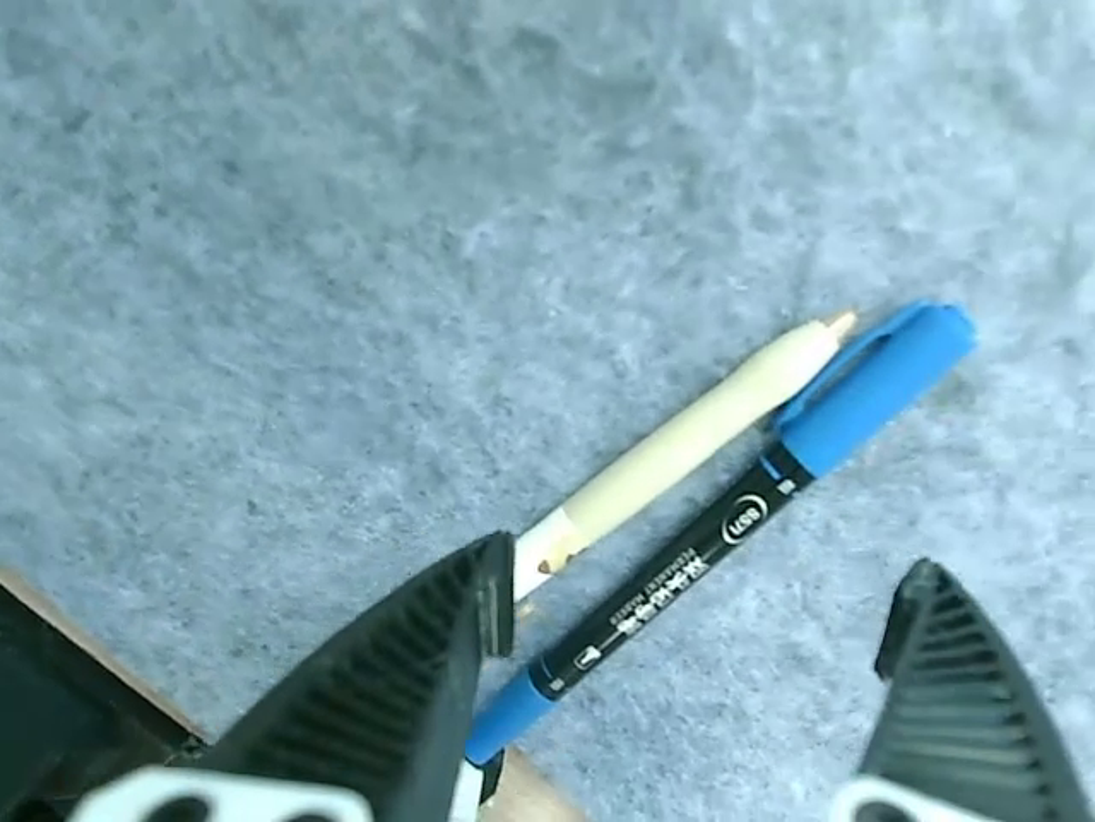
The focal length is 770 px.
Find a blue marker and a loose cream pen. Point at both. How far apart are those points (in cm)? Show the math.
Blue marker: pixel (803, 452), depth ~ 15.0 cm
Loose cream pen: pixel (686, 449), depth ~ 15.2 cm
Offset across the image ~ 2.2 cm
Depth offset = 15.2 - 15.0 = 0.2 cm
Straight-line distance = sqrt(offset across the image**2 + depth offset**2) = sqrt(2.2**2 + 0.2**2) = 2.2 cm
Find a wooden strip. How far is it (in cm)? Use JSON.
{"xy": [101, 658], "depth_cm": 17.6}
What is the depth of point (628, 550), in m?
0.17
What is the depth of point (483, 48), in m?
0.14
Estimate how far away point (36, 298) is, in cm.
15.1
